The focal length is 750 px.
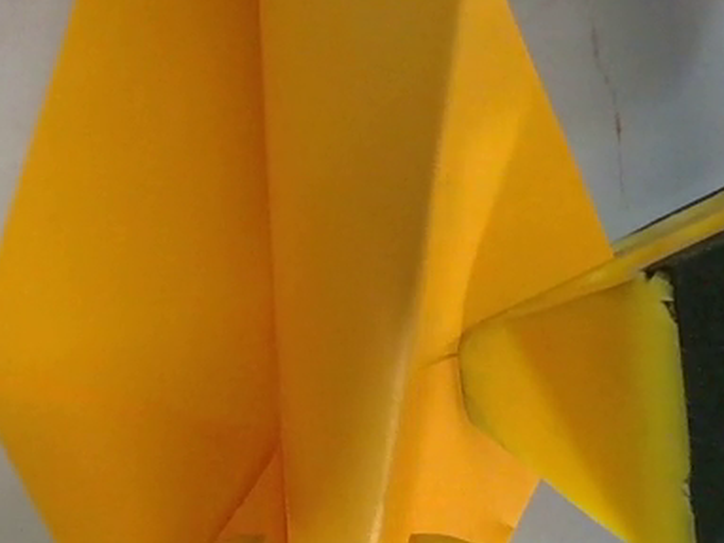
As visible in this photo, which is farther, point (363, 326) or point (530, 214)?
point (530, 214)

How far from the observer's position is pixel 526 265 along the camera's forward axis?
11.4cm

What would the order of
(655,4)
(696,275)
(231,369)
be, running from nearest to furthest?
(696,275) < (231,369) < (655,4)

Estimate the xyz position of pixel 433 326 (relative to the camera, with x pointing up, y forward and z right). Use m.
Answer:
(-0.008, 0.109, 0.010)

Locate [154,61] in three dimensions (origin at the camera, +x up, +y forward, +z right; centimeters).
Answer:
(2.7, 9.6, -2.7)

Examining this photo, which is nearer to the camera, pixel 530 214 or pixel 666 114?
pixel 530 214

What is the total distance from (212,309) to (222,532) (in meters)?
0.033

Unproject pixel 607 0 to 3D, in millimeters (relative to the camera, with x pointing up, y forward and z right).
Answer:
(48, 135, 44)

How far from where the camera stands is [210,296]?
0.339 feet

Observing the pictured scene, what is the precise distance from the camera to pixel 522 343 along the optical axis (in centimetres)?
9.7

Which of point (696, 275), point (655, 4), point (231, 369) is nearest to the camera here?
point (696, 275)

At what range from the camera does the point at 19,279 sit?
9.1 centimetres

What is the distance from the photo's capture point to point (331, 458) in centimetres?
9.3

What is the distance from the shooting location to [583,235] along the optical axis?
0.385ft

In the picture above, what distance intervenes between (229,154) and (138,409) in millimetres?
37

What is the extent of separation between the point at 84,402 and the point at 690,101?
12.5cm

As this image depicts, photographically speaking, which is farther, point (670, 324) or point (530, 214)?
point (530, 214)

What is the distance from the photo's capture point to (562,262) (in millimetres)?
116

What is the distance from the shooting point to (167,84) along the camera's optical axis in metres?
0.097

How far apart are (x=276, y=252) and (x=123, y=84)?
0.097ft

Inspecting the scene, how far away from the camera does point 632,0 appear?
139 millimetres

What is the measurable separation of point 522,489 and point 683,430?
0.163ft

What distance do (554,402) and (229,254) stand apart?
0.157 feet
